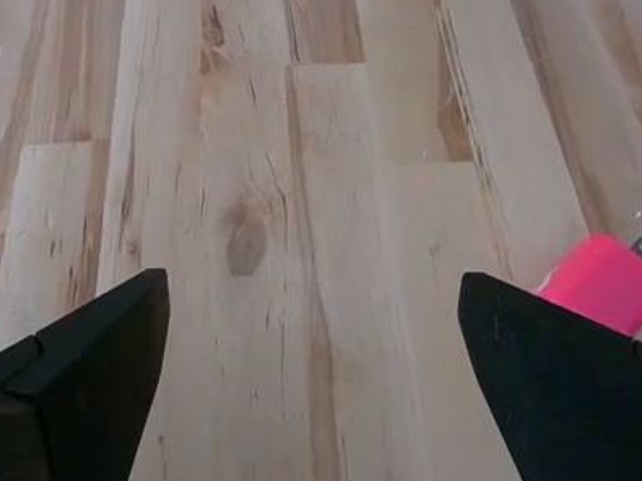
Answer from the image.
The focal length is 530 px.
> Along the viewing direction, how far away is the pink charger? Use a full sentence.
The pink charger is at a depth of 19.2 cm.
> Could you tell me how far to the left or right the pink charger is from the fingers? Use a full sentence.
The lateral move that lines the hand up with the pink charger is 11.4 cm right.
